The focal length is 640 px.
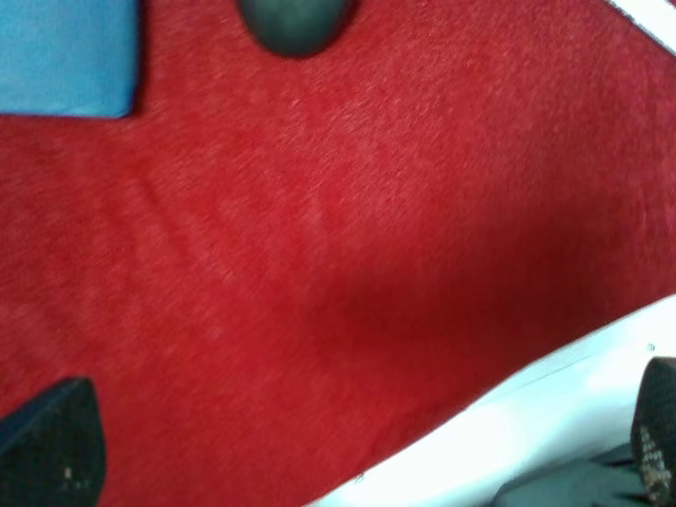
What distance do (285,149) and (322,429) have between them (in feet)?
0.46

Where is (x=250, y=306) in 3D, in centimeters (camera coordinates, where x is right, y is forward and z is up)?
(-4.1, 30.3, -2.7)

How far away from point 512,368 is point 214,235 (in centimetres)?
17.2

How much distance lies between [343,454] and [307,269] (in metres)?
0.10

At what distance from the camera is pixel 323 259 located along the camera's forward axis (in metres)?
0.31

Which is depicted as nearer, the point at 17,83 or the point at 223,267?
the point at 17,83

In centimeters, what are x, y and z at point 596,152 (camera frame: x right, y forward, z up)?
(13.3, 33.4, 5.0)

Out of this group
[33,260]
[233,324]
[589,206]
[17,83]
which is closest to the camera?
[17,83]

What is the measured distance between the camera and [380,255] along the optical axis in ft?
1.03

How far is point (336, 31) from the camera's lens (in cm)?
28.5

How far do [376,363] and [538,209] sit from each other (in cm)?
11.4

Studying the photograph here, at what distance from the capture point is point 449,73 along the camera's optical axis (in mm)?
308

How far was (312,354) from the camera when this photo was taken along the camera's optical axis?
12.38 inches

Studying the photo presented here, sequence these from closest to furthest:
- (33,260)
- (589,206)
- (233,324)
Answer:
(33,260), (233,324), (589,206)

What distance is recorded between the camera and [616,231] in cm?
34.4

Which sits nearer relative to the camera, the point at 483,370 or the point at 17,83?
the point at 17,83

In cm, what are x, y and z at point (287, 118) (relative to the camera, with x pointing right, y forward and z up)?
(-2.3, 29.3, 6.0)

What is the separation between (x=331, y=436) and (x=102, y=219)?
0.15 metres

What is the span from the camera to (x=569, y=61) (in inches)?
12.72

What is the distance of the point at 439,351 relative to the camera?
33.1cm

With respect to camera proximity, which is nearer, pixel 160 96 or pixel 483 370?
pixel 160 96

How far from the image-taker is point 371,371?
32.4 centimetres

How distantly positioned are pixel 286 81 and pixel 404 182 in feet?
0.24
